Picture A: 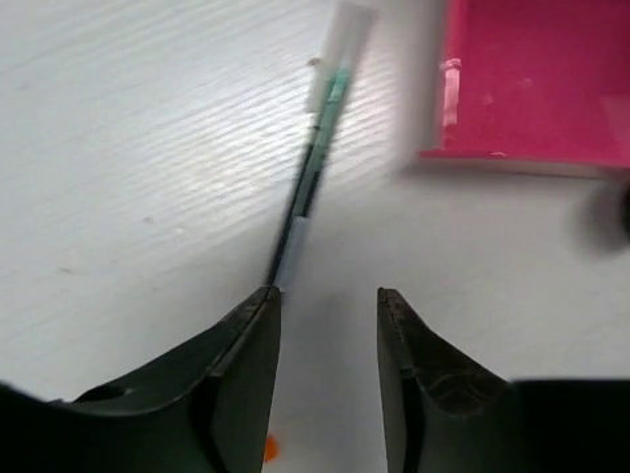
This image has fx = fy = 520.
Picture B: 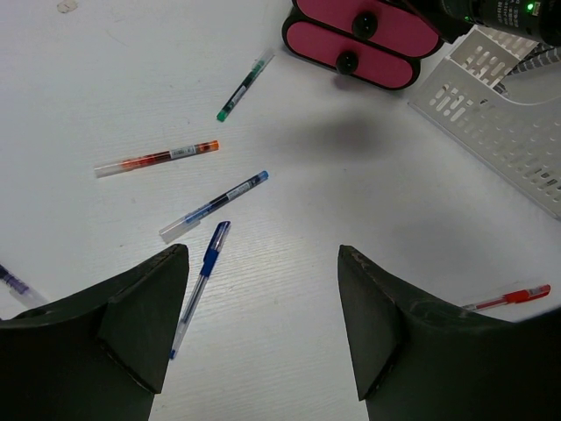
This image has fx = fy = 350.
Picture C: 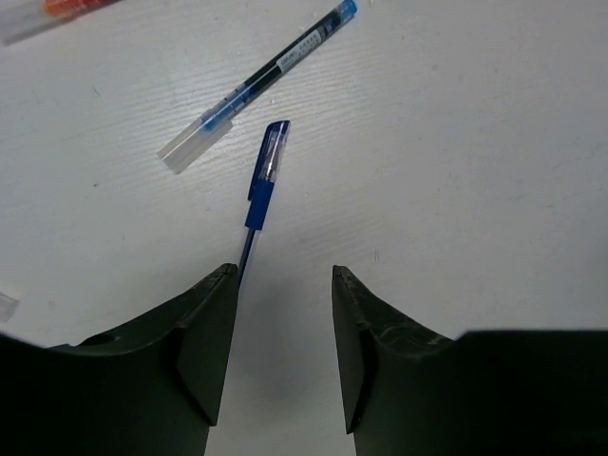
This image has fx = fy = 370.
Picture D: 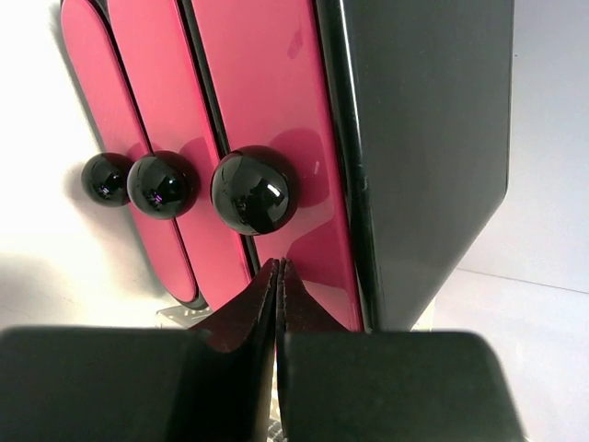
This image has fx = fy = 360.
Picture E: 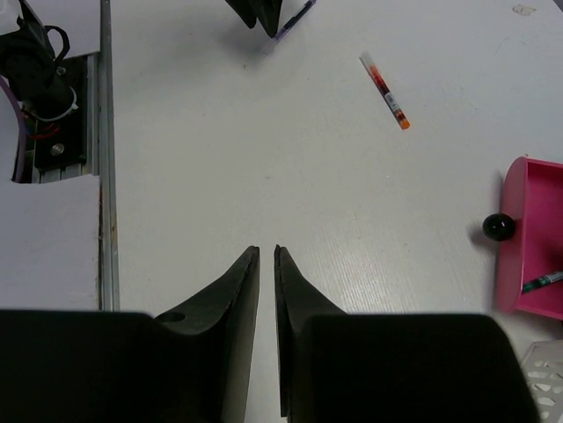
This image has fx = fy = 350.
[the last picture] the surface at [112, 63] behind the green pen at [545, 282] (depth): 0.205 metres
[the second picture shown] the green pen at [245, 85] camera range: 0.457 metres
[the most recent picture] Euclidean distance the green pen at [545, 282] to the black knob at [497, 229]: 0.071 metres
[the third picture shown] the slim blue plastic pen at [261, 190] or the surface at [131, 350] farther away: The slim blue plastic pen at [261, 190]
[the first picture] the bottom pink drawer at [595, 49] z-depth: 0.191 metres
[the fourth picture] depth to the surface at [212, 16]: 0.120 metres
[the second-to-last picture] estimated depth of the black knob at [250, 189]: 0.114 metres
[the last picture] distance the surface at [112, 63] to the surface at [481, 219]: 0.593 metres
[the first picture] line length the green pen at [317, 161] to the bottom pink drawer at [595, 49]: 0.114 metres
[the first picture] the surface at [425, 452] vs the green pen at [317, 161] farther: The green pen at [317, 161]
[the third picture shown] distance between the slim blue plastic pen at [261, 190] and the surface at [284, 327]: 0.087 metres
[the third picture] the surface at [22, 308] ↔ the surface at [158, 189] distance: 0.105 metres
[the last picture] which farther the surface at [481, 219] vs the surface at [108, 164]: The surface at [108, 164]
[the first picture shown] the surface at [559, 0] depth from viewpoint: 0.190 metres
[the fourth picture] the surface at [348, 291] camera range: 0.132 metres
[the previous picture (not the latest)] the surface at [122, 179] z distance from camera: 0.195 metres
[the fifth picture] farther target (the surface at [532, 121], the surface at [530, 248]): The surface at [532, 121]
